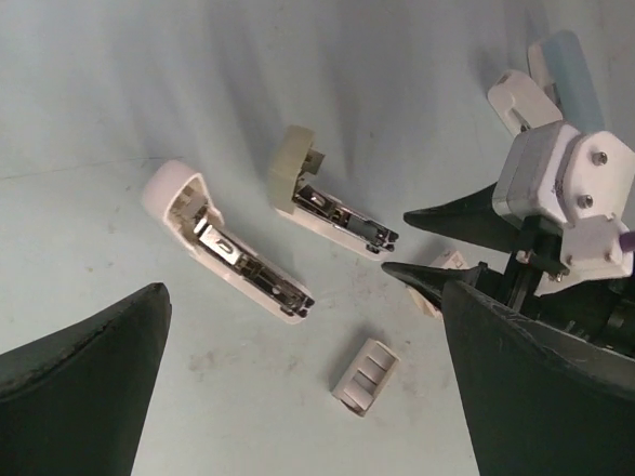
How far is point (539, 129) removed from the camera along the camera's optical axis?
0.20 meters

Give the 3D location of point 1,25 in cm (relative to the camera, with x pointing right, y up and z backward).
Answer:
(-18.9, 12.7, -27.3)

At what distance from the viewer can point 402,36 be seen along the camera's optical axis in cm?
39.2

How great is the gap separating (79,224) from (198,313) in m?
0.10

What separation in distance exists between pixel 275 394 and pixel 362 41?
28.6 cm

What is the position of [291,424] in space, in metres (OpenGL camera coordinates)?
(-0.020, -0.142, -0.354)

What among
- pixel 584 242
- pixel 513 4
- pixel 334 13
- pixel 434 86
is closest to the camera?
pixel 584 242

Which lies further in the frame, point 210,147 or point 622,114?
point 622,114

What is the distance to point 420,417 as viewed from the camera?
1.323 ft

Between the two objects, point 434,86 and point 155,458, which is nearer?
point 155,458

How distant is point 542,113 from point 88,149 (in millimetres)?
368

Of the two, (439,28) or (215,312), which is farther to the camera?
(439,28)

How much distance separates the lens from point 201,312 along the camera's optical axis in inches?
12.77

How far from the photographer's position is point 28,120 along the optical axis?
0.28 meters

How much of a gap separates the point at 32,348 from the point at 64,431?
1.7 cm

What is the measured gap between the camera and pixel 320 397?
0.36m

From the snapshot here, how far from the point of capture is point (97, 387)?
0.10m

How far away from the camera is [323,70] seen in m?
0.36

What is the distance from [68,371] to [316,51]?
1.065 ft

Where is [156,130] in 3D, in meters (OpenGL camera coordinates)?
(-0.109, 0.072, -0.310)

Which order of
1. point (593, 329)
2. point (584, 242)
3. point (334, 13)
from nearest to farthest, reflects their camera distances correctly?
point (584, 242), point (593, 329), point (334, 13)

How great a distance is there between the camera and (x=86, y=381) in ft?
0.30

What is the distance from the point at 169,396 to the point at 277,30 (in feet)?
0.90
